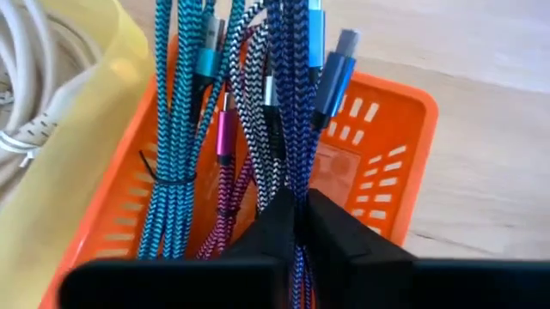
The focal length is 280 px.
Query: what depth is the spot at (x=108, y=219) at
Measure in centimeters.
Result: 11.1 centimeters
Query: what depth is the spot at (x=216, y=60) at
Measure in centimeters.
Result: 10.8 centimeters
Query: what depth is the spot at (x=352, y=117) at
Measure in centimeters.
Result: 12.5 centimeters
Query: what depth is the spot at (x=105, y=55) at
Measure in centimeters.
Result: 11.6 centimeters
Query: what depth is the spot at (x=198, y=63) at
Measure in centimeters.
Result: 10.8 centimeters
